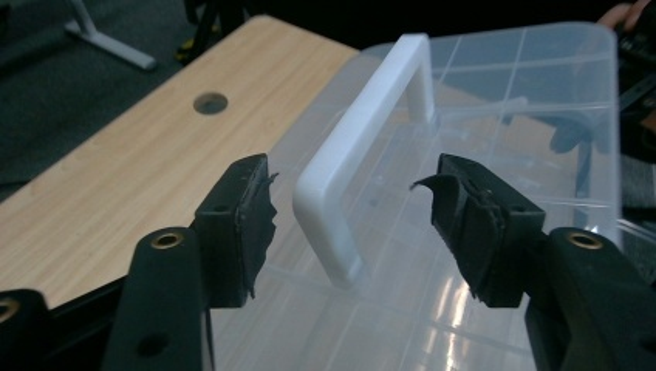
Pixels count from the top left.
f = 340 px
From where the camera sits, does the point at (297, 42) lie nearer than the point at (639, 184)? Yes
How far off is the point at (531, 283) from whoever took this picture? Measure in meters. Approx. 0.075 m
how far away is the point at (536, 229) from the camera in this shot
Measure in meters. Approx. 0.076 m
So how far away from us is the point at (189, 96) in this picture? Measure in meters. Approx. 0.497 m
